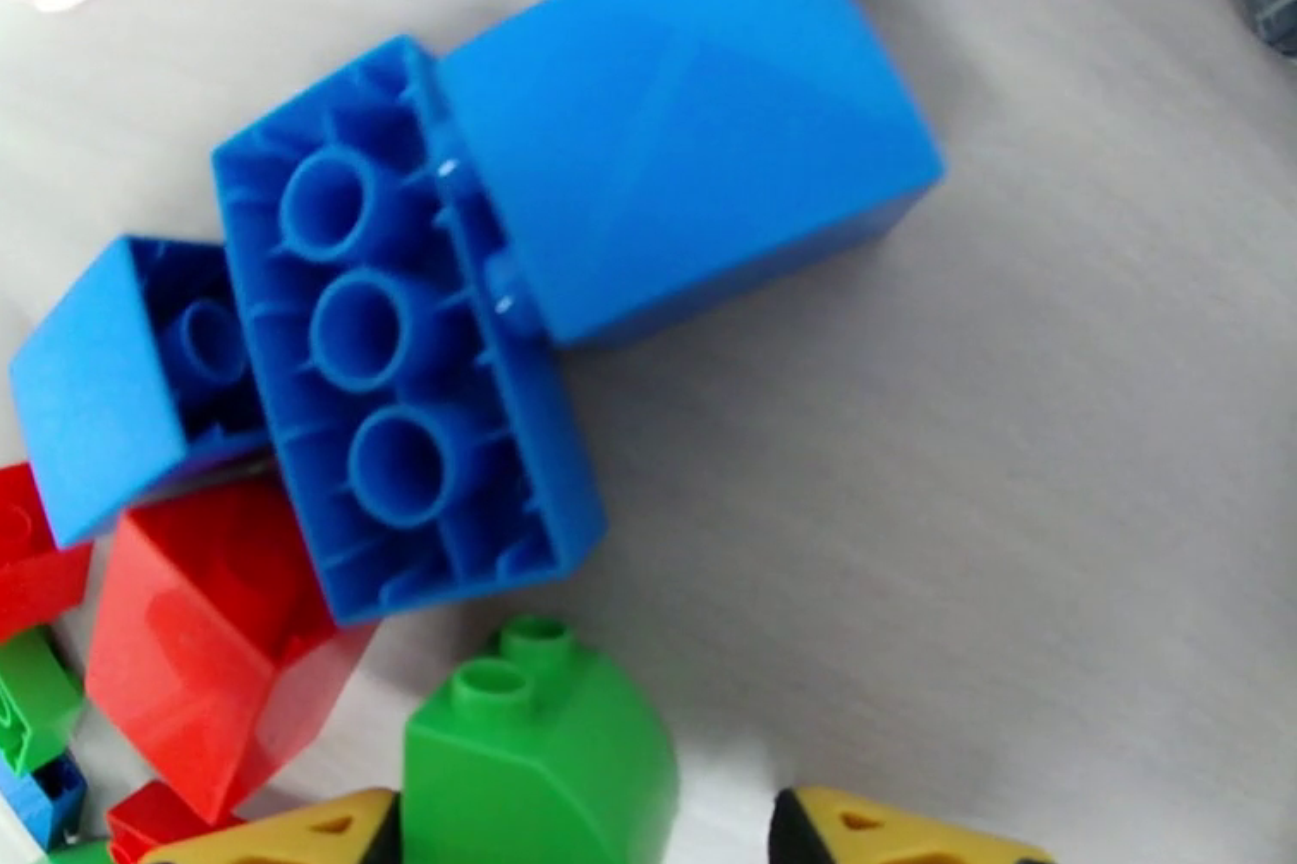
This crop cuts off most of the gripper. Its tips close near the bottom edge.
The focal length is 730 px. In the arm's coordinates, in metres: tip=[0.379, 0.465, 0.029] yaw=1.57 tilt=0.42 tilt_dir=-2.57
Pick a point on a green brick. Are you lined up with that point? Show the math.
Green brick: at (26, 701)
Where the gripper would land: (622, 828)
Error right in the picture ≈ -0.136 m
Error up in the picture ≈ -0.007 m, ignoring height (the point only appears above the landing spot because of the viewpoint)
Picture right, in the arm's axes = (cos(yaw), sin(yaw)) = (cos(1.57), sin(1.57)) = (0.001, 1.000)
Picture up, in the arm's axes = (-sin(yaw), cos(yaw)) = (-1.000, 0.001)
Move = error right · picture right + error up · picture up = -0.136 · (0.001, 1.000) + (-0.007) · (-1.000, 0.001) = (0.007, -0.136) m
New position = tip + move = (0.379, 0.465) + (0.007, -0.136) = (0.386, 0.329) m
Length of the move = √(0.007² + (-0.136)²) = 0.136 m
Lined up (within 0.02 m)? 0.136 ≥ 0.02, so no
